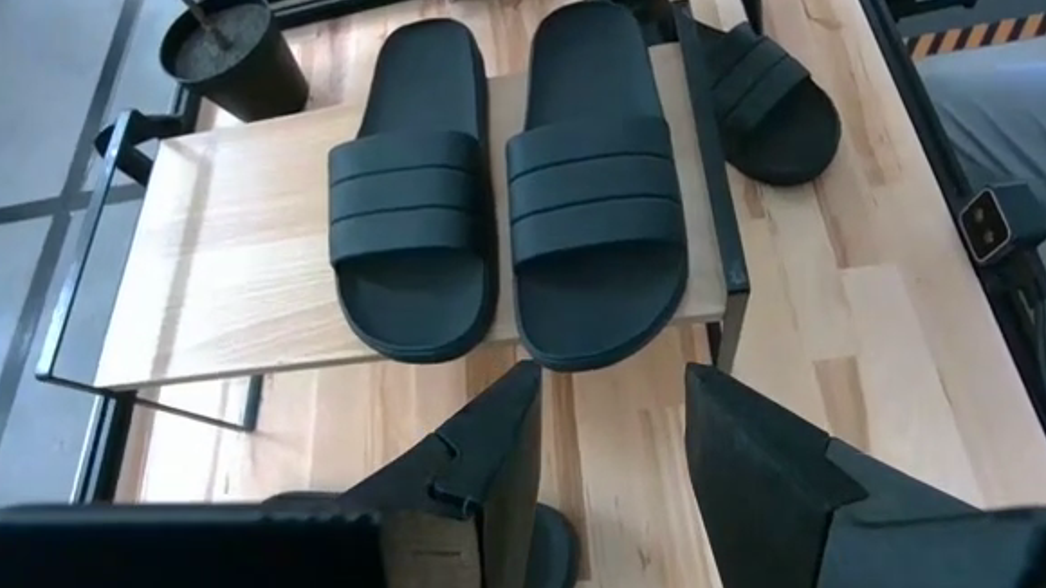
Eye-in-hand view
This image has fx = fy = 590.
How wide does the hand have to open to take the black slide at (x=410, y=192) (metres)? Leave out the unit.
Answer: 0.089
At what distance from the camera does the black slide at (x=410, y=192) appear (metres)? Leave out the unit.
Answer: 0.312
